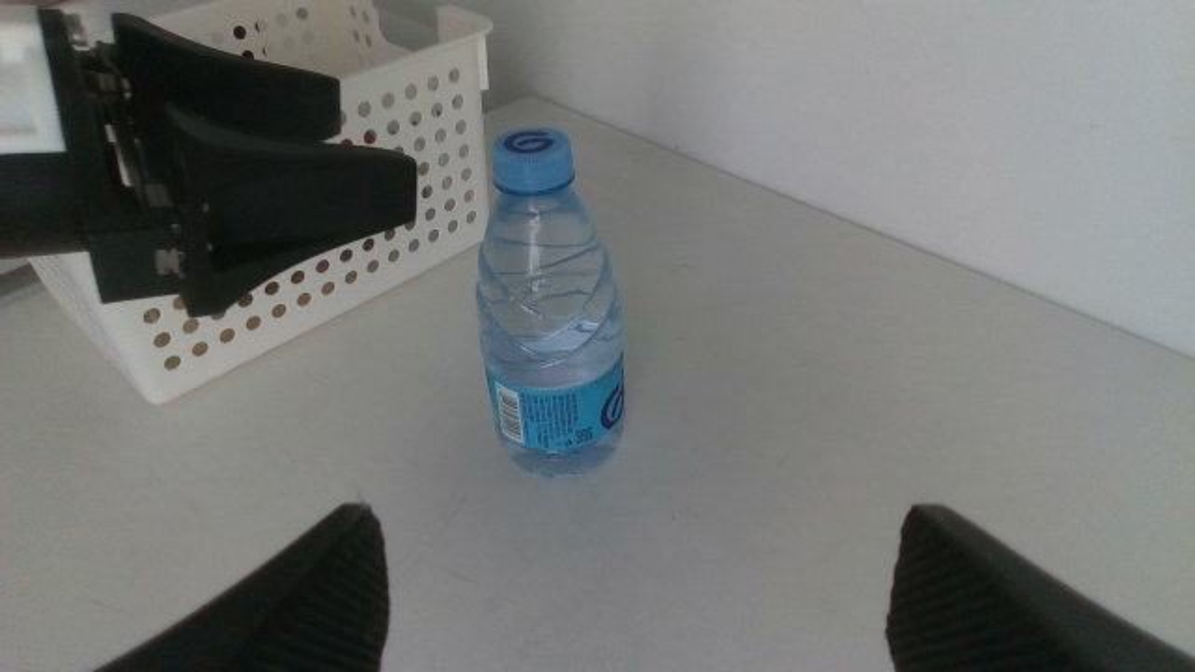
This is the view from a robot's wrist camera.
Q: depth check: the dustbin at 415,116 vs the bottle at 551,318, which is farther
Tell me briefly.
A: The dustbin is more distant.
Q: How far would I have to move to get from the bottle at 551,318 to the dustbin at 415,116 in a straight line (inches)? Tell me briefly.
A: I get 8.2in.
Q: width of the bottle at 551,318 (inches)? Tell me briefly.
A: I'd put it at 2.4in.
